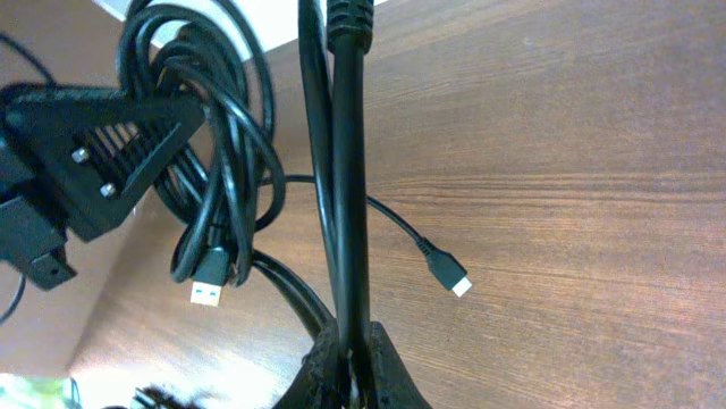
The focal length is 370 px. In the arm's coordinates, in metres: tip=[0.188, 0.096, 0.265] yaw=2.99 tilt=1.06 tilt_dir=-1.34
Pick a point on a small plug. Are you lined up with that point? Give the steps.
Small plug: at (210, 277)
Spot straight below the gripper: (554, 389)
Error right in the image ≈ -0.108 m
Error up in the image ≈ 0.042 m
Image right, in the arm's axes = (cos(yaw), sin(yaw)) = (cos(2.99), sin(2.99)) = (-0.989, 0.151)
Image up, in the arm's axes = (-sin(yaw), cos(yaw)) = (-0.151, -0.989)
Move = error right × image right + error up × image up = -0.108 × (-0.989, 0.151) + 0.042 × (-0.151, -0.989) = (0.100, -0.058) m
New position = tip + move = (0.188, 0.096) + (0.100, -0.058) = (0.288, 0.038) m
Length of the move = √(0.100² + (-0.058)²) = 0.116 m
Lined up (within 0.02 m)? 0.116 ≥ 0.02, so no
